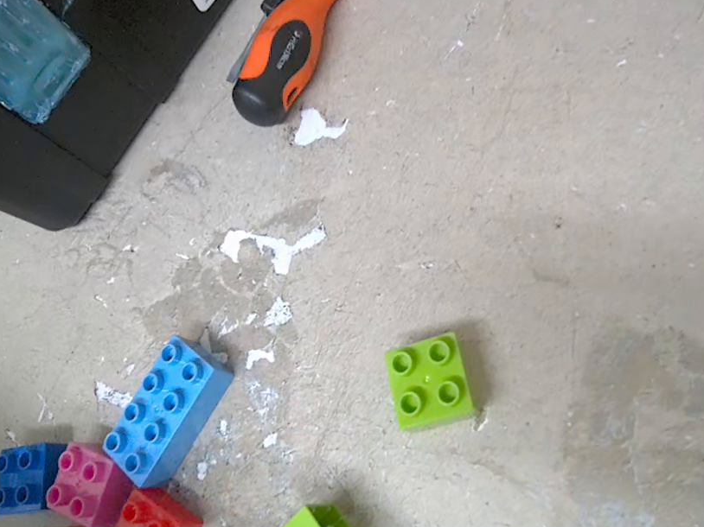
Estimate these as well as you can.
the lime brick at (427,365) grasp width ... 3 cm
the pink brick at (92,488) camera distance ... 29 cm
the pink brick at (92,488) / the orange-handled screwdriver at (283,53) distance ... 22 cm
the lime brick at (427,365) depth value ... 24 cm
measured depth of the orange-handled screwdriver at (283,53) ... 30 cm
